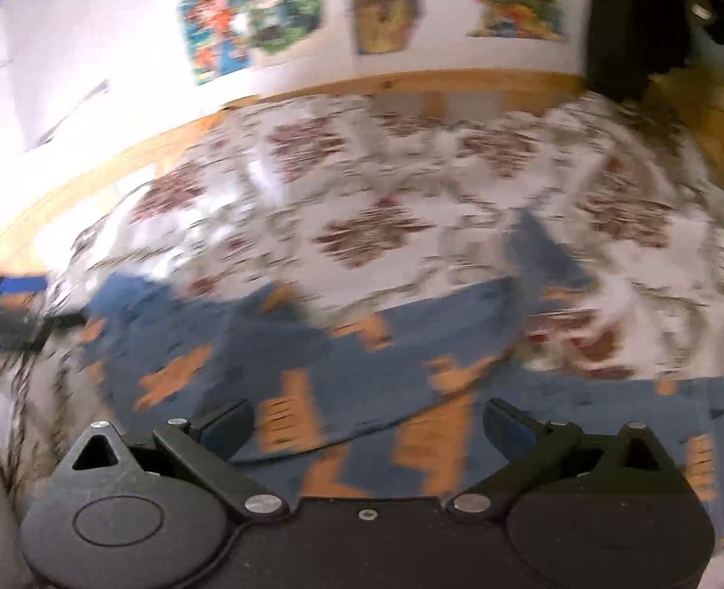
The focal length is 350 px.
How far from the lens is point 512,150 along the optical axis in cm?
51.2

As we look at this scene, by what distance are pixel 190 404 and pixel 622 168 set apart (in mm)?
605

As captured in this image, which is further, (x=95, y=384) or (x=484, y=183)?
(x=484, y=183)

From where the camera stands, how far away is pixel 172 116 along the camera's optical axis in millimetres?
1018

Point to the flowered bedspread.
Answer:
[378,187]

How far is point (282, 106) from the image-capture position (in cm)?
70.9

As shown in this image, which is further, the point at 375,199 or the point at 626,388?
the point at 375,199

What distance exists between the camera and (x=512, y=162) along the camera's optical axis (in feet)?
1.665

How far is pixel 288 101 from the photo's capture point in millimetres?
727

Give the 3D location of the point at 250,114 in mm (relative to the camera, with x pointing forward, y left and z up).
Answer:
(696, 248, 403)

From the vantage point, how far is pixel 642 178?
1.256 ft

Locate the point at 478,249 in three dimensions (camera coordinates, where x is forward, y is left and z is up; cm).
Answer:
(39.2, -13.4, 5.3)

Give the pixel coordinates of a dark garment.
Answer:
[636, 39]

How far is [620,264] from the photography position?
30.1cm

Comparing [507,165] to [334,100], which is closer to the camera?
[507,165]

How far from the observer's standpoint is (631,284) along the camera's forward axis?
0.267m

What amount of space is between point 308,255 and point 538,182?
1.199 feet

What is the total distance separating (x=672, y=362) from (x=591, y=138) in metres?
0.389

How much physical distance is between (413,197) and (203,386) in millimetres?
411

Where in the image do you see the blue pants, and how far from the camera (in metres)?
[364, 359], 0.279 metres
